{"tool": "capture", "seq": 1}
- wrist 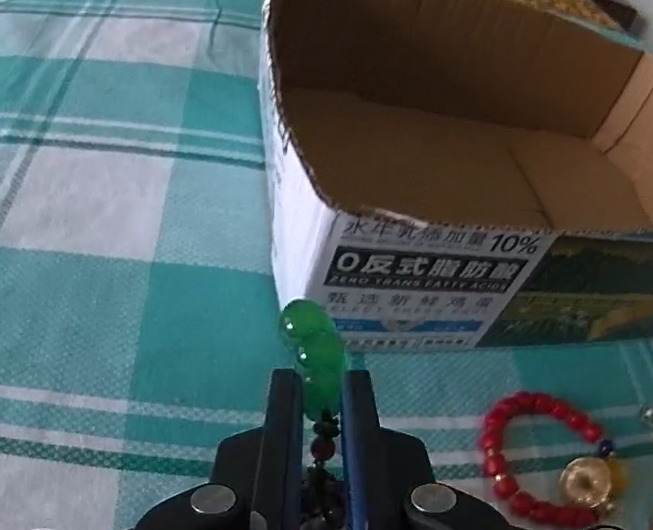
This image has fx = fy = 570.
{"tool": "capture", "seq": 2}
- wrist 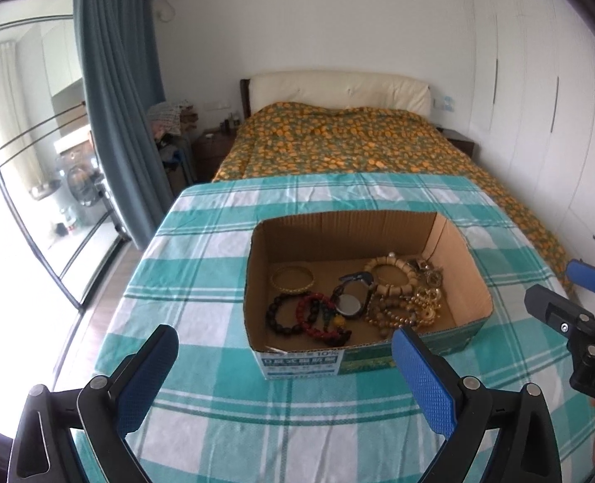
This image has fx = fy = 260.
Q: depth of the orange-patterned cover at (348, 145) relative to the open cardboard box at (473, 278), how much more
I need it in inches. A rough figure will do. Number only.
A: 54
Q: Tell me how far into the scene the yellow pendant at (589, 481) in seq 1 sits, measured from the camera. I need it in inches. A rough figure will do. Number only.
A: 8
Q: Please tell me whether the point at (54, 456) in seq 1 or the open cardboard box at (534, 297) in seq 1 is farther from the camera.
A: open cardboard box at (534, 297) in seq 1
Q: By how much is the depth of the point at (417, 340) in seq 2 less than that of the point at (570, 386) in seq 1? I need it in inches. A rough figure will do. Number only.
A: 6
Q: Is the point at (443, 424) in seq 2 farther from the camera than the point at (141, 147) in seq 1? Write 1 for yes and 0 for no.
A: 0
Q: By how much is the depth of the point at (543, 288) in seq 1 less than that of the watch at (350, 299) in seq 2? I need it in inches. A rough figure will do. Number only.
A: 5
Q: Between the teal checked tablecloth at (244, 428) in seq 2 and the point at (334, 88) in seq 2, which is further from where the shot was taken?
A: point at (334, 88) in seq 2
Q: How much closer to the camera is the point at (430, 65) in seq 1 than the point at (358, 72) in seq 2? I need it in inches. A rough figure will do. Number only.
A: 61
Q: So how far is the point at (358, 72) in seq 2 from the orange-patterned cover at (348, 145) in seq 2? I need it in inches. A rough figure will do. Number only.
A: 36
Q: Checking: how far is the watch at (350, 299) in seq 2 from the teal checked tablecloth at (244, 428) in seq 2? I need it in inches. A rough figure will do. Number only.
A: 9
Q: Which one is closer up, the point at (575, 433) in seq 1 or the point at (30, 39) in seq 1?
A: point at (575, 433) in seq 1
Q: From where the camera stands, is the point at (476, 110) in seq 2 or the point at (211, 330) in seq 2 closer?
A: point at (211, 330) in seq 2
